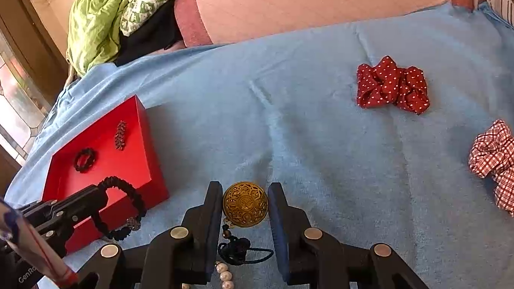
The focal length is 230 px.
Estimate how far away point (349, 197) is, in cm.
17.9
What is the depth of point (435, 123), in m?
0.187
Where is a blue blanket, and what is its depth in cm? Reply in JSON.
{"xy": [266, 111], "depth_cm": 29.5}
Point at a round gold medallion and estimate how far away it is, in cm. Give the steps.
Position in the image: (245, 201)
Edges: (245, 181), (245, 227)
Size in pixels = 227 - 181 = 46 px
Actual size ~ 2.3 cm
Depth = focal length * actual size / size in pixels = 230 * 2.3 / 46 = 11.5 cm
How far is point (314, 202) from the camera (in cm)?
18.8
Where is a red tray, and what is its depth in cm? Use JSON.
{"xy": [136, 163], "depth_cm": 30.5}
